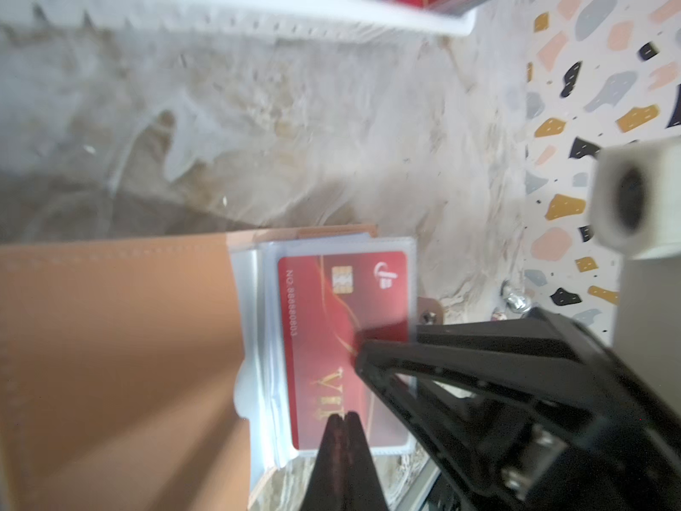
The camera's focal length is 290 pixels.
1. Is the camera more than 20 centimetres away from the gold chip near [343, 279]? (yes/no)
no
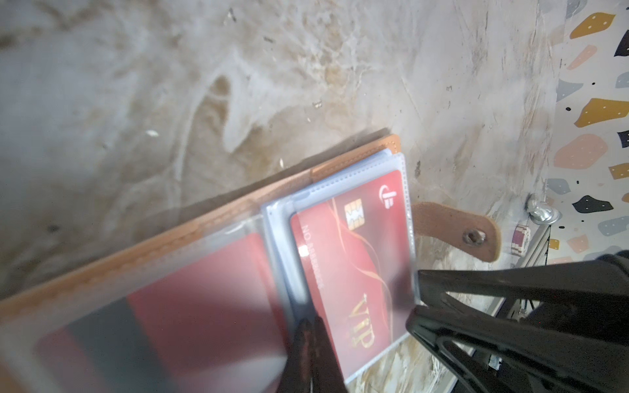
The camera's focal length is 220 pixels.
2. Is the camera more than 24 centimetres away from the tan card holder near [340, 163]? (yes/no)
no
